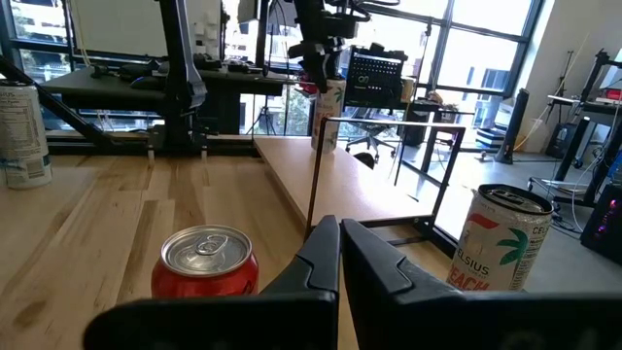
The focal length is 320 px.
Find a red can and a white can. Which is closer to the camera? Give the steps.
Red can: at (206, 266), depth ≈ 18.0 cm
White can: at (24, 155), depth ≈ 45.7 cm
Compare the depths: 18.0 < 45.7
Answer: red can
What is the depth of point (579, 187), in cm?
293.7
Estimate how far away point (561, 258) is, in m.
2.138
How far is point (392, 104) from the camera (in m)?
2.549
